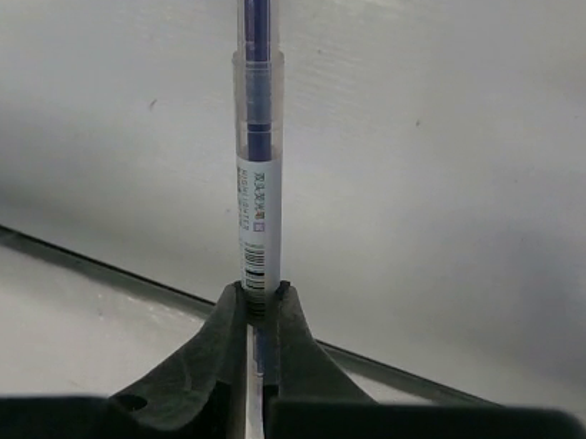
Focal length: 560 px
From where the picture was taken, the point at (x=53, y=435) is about 3.2 cm away.
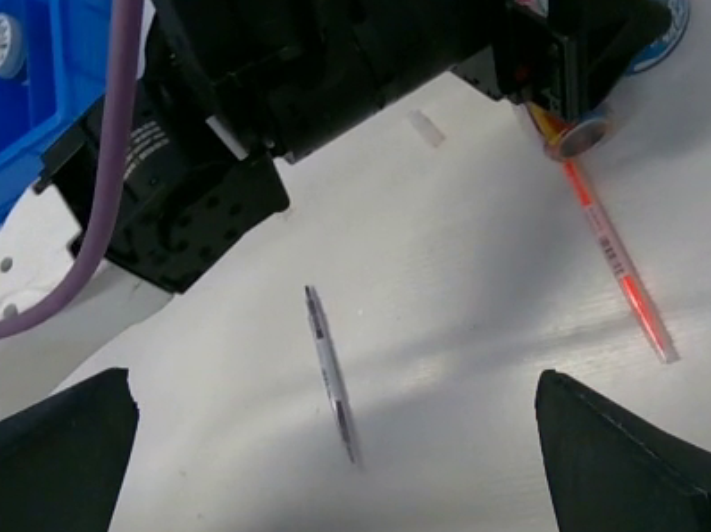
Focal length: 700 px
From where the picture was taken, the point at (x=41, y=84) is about 72.3 cm away.
